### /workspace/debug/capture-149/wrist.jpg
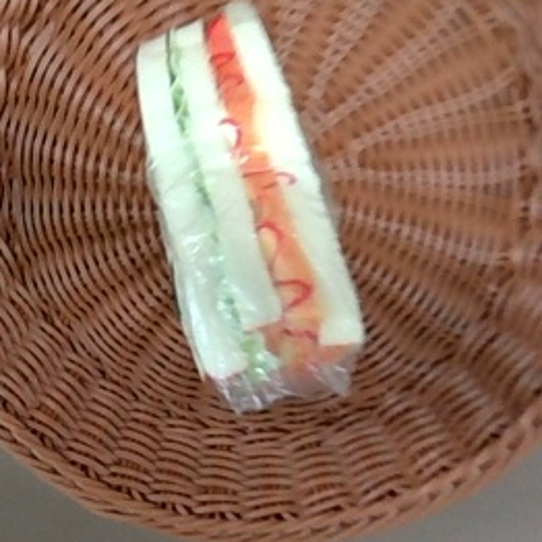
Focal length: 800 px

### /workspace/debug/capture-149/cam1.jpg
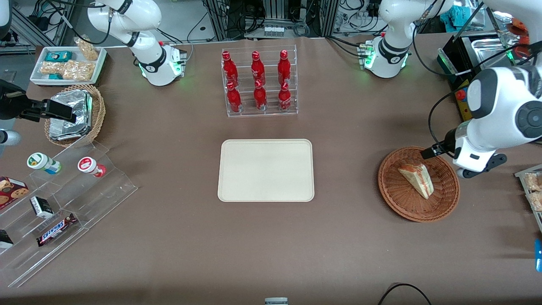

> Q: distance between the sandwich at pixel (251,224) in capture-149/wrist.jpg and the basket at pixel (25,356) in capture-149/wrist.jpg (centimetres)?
14.2
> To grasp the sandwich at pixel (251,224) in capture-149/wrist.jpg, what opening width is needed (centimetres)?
5.2
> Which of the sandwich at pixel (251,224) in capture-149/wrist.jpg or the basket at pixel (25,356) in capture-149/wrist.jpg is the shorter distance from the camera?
sandwich
